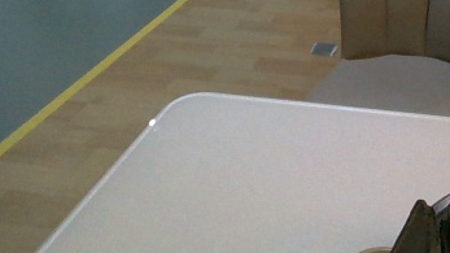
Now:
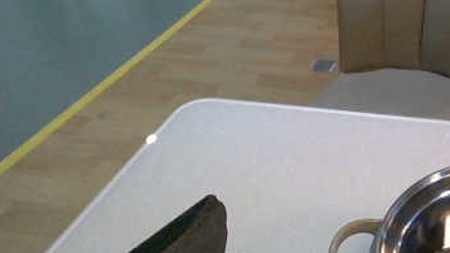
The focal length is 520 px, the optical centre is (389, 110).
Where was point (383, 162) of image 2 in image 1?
[391, 164]
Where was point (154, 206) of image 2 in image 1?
[142, 215]
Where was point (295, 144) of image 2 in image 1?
[295, 143]
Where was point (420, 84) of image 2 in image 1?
[426, 72]
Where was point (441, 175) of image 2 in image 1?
out of view
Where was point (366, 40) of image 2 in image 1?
[369, 25]
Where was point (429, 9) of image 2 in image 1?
out of view
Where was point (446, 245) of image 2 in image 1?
out of view
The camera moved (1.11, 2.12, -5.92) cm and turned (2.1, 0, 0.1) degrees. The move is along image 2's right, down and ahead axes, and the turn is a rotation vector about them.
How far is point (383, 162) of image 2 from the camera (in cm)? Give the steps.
Match in image 1: (391, 164)
Lens distortion: small
Without the rotation = (391, 164) rotated by (-2.1, 0, -0.1) degrees = (391, 183)
Disparity in y = 183 - 162 = 21 px
Pixels from centre = 183 - 110 = 73 px
Depth = (focal length * move down - pixels from centre * move ahead) / disparity = (520 * 2.12 - 73 * (-5.92)) / 21 = (1102.4 - (-432.16)) / 21 = 1534.56 / 21 = 73.1 cm
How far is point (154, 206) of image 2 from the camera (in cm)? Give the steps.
Match in image 1: (142, 215)
Lens distortion: small
Without the rotation = (142, 215) rotated by (-2.1, 0, -0.1) degrees = (140, 235)
Disparity in y = 235 - 206 = 29 px
Pixels from centre = 235 - 110 = 125 px
Depth = (focal length * move down - pixels from centre * move ahead) / disparity = (520 * 2.12 - 125 * (-5.92)) / 29 = (1102.4 - (-740)) / 29 = 1842.4 / 29 = 63.5 cm
